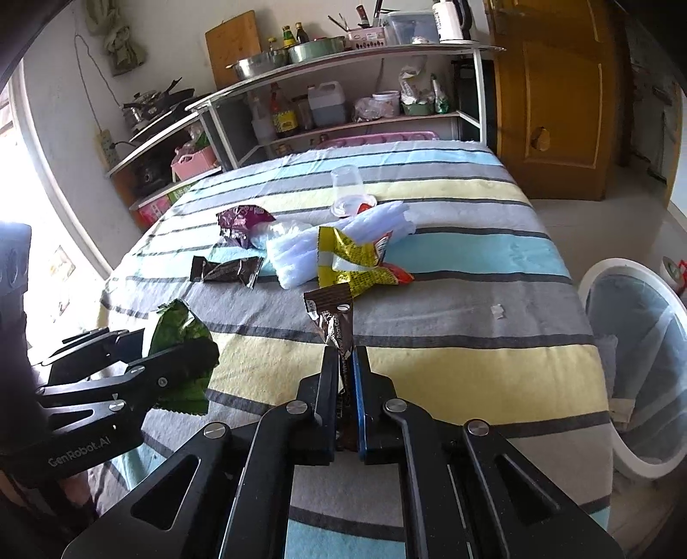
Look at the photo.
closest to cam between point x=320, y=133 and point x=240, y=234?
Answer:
Point x=240, y=234
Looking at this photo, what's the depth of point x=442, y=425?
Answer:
7.2 cm
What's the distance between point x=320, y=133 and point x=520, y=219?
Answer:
116.3 cm
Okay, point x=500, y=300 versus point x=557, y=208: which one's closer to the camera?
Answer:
Point x=500, y=300
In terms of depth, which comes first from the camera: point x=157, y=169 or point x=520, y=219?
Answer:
Point x=520, y=219
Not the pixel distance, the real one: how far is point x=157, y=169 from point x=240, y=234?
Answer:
126.5 cm
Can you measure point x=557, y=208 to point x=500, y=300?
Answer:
129.6 cm
